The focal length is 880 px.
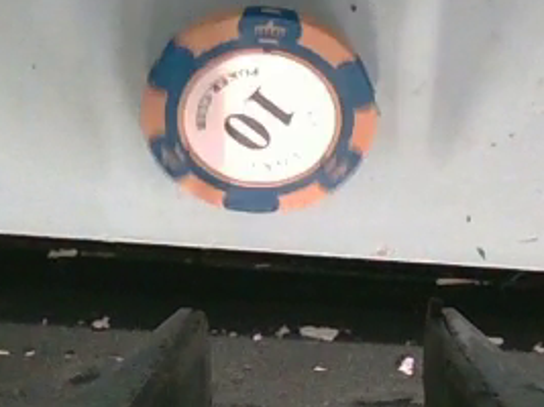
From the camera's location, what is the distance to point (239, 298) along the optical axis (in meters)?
0.175

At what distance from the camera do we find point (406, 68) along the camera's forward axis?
0.155 m

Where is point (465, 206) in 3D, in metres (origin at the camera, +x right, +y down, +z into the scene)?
(0.038, 0.001, 0.168)

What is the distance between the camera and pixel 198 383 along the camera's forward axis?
13.6 cm

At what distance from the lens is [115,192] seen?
0.163 meters

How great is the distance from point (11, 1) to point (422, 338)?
101mm

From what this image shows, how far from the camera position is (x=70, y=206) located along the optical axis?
0.539ft

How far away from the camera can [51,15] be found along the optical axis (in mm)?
148

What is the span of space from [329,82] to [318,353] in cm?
5.8

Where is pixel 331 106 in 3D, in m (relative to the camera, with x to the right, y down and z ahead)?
(0.011, -0.017, 0.155)

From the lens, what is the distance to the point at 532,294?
0.181 metres

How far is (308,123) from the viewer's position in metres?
0.157

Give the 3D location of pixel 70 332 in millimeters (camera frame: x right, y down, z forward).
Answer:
(-39, 26, 174)

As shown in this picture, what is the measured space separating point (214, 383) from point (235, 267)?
0.087 feet

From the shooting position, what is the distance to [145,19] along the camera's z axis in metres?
0.149
